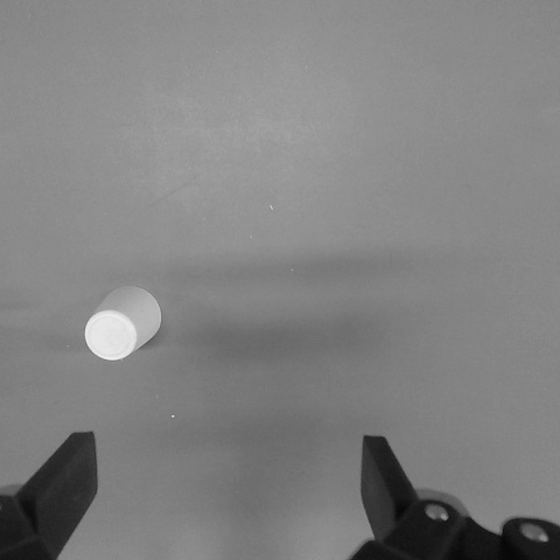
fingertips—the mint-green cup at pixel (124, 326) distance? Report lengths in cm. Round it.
around 34 cm
